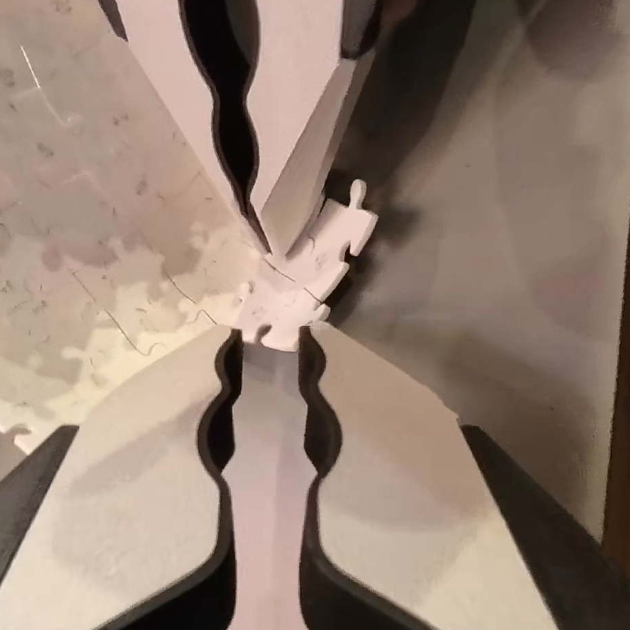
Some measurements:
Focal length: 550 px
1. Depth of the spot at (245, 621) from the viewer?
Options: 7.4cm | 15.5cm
15.5cm
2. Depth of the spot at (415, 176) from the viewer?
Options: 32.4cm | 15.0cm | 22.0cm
15.0cm
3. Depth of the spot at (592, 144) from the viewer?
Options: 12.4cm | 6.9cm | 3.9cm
12.4cm
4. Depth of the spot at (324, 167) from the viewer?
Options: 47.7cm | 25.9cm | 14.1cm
14.1cm
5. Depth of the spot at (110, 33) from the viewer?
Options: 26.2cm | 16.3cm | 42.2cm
16.3cm
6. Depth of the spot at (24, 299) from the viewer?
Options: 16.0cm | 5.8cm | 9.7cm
16.0cm
